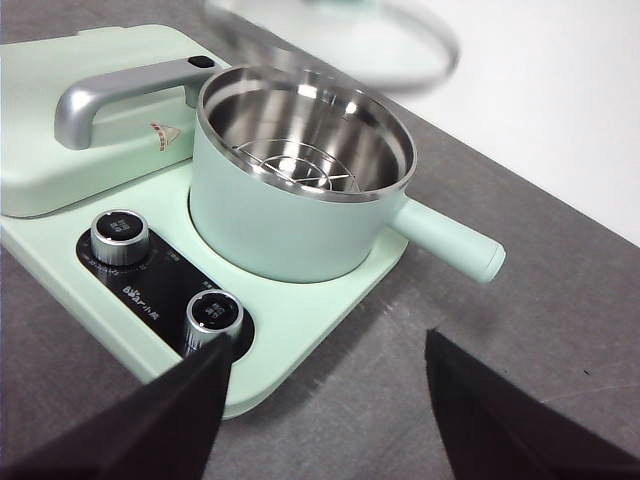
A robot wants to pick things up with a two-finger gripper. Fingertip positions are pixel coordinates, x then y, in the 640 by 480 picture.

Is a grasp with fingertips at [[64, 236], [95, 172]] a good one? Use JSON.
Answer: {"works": false, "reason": "misses"}

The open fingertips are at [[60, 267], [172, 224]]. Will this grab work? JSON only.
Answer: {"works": false, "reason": "blocked"}

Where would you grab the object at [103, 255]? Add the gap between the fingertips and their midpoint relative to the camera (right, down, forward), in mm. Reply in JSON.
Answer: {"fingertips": [[89, 209], [155, 281]], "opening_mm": 75, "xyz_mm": [-135, 4, 295]}

